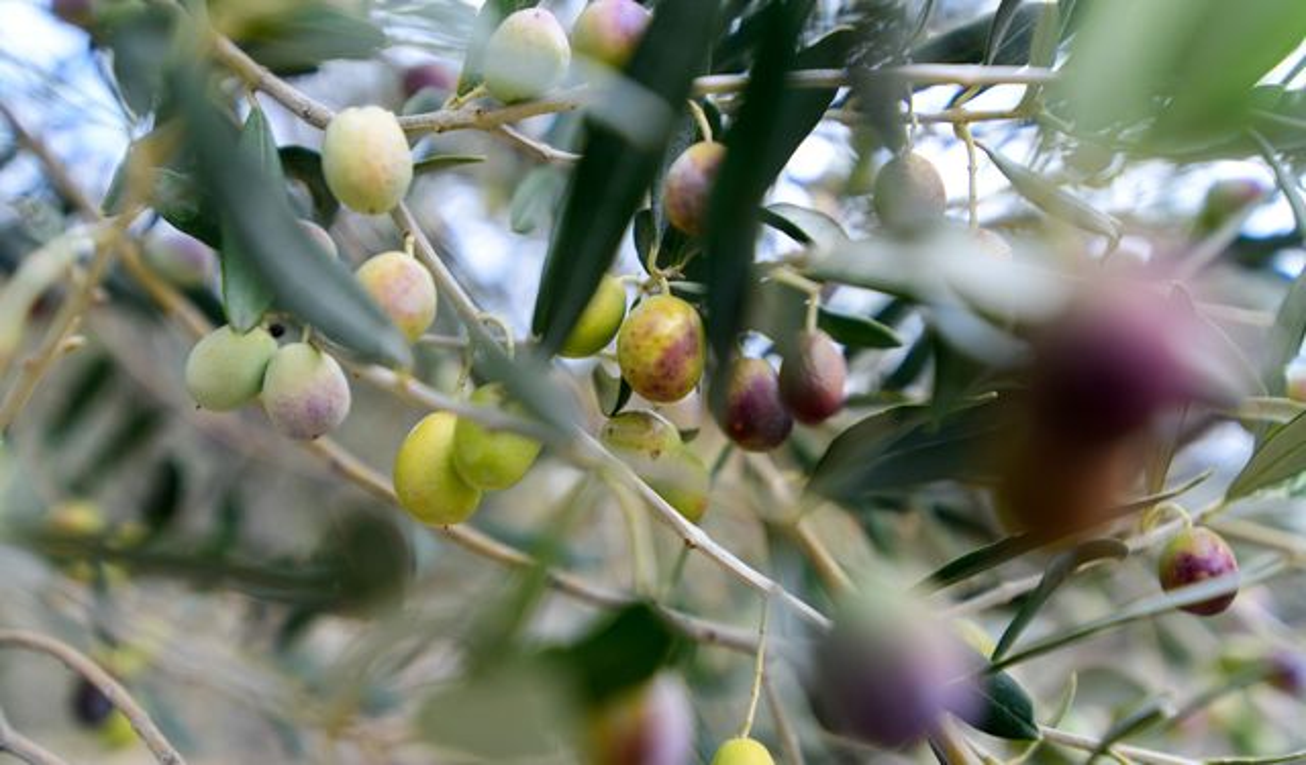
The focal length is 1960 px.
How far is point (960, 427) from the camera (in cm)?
33.5
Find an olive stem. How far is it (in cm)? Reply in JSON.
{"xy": [758, 668], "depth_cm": 35.0}
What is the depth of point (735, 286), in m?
0.263
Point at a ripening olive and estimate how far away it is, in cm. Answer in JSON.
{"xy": [433, 474], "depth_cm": 35.0}
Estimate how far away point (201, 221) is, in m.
0.352
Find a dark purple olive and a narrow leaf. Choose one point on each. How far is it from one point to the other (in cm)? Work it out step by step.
Dark purple olive: at (888, 680), depth ≈ 24.8 cm
Narrow leaf: at (1053, 198), depth ≈ 35.4 cm
Offset across the image ≈ 8.3 cm
Depth offset = 35.4 − 24.8 = 10.6 cm
Distance = √(offset across the image² + depth offset²) = √(8.3² + 10.6²) = 13.5 cm
